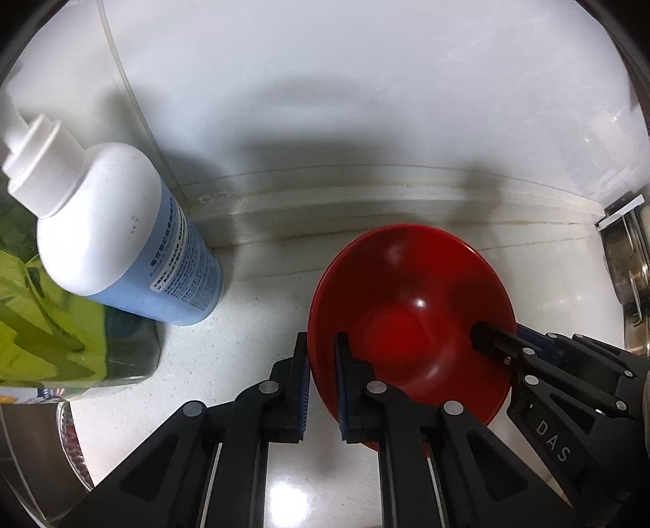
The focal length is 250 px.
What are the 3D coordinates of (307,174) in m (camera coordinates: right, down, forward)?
(-0.008, -0.058, 0.136)

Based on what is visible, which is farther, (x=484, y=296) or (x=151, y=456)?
(x=484, y=296)

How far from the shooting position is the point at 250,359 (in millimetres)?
161

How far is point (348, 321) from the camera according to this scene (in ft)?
0.485

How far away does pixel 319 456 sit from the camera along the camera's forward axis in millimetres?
142

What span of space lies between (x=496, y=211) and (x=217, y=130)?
0.775 feet

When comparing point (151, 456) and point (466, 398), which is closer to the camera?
point (151, 456)

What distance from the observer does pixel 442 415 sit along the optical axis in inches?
2.38

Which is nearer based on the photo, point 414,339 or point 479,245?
point 414,339

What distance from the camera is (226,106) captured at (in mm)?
80

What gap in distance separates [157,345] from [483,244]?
11.89 inches

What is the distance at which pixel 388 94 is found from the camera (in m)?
0.087

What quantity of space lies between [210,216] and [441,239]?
142mm

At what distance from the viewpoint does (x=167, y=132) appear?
0.267 ft

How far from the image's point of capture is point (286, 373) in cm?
8.6

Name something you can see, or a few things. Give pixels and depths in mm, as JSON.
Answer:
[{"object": "blue bottle", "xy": [121, 235], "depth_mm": 65}, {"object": "red bowl", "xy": [406, 320], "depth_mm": 162}, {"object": "white counter", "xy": [252, 345], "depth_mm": 164}]

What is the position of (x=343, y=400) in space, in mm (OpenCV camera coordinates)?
(7, 41, 74)

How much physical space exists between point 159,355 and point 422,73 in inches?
9.29
